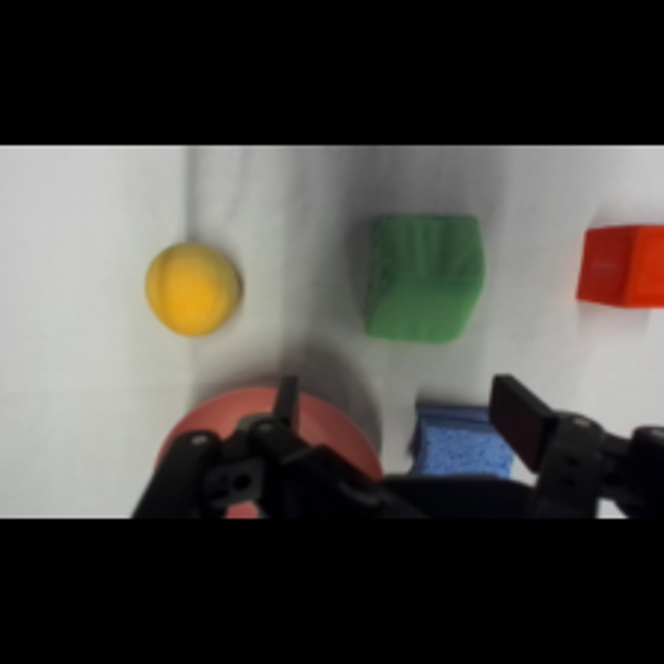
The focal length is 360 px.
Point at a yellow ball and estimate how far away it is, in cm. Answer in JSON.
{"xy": [191, 289], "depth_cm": 24.0}
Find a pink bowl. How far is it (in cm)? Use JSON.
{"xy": [321, 422], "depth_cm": 30.7}
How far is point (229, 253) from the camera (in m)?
0.29
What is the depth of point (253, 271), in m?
0.30
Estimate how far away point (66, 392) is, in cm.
32.0
